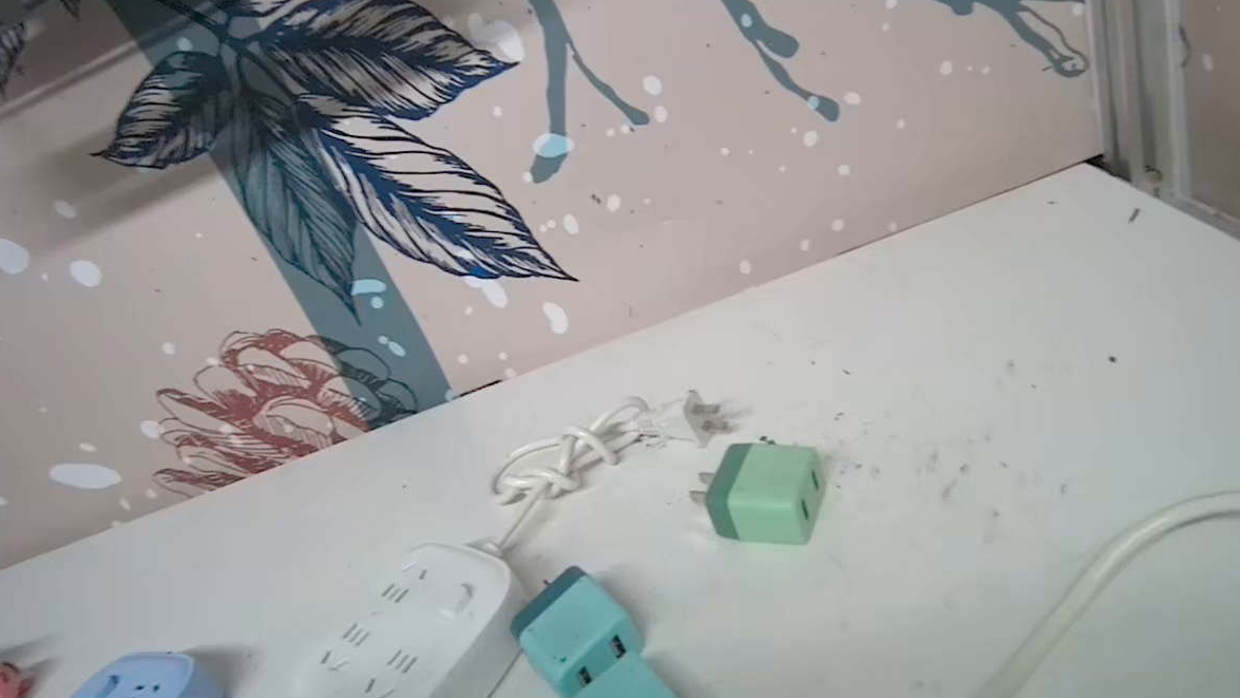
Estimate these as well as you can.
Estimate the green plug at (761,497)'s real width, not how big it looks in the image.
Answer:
5.3 centimetres
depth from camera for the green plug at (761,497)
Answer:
32.3 centimetres
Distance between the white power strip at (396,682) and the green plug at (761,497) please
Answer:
17.7 centimetres
